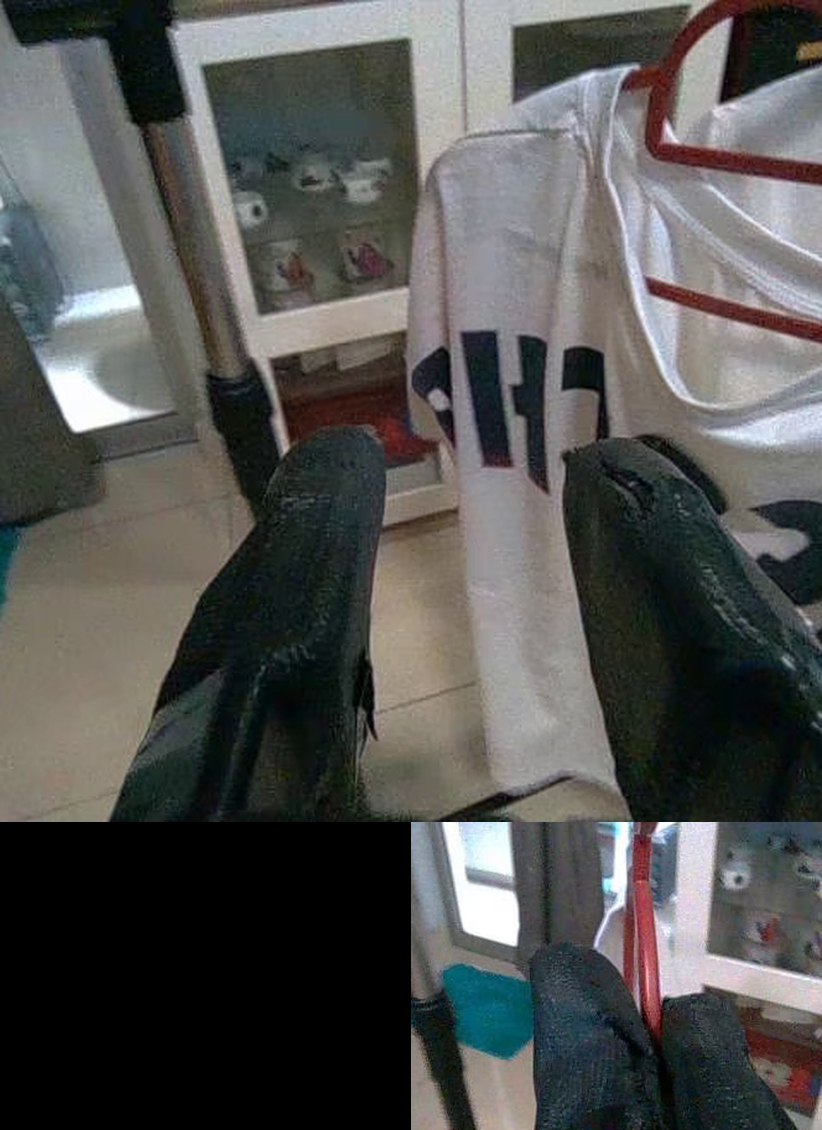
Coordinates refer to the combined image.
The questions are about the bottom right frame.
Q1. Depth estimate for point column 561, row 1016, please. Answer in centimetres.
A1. 7.3 cm

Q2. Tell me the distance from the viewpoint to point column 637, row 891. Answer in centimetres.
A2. 9.7 cm

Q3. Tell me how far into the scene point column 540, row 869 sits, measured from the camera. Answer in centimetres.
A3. 120.9 cm

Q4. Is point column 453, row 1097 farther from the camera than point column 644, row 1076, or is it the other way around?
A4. point column 453, row 1097

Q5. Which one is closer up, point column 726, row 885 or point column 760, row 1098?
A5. point column 760, row 1098

